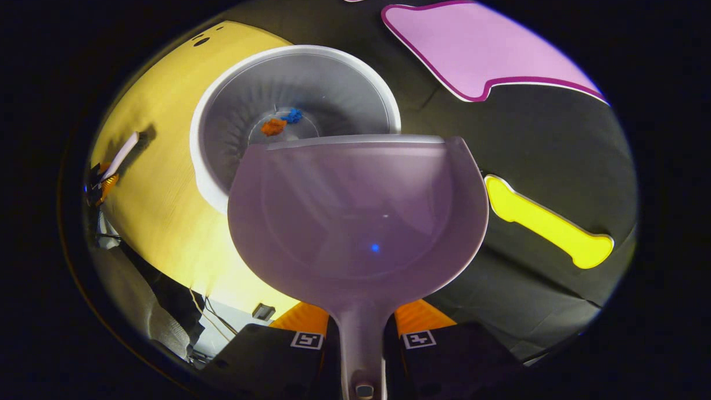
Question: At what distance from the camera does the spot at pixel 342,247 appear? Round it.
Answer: About 15 cm.

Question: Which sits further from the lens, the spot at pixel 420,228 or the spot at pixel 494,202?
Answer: The spot at pixel 494,202 is the farther one.

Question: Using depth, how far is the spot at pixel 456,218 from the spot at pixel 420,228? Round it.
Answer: Straight line: 3 cm.

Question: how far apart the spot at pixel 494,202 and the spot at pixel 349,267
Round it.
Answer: Roughly 32 cm.

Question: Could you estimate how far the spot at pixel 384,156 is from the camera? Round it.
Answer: 16 cm, roughly.

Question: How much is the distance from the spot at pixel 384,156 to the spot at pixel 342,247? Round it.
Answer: Estimated: 10 cm.

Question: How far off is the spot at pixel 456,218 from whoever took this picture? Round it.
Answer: I'd say 14 cm.

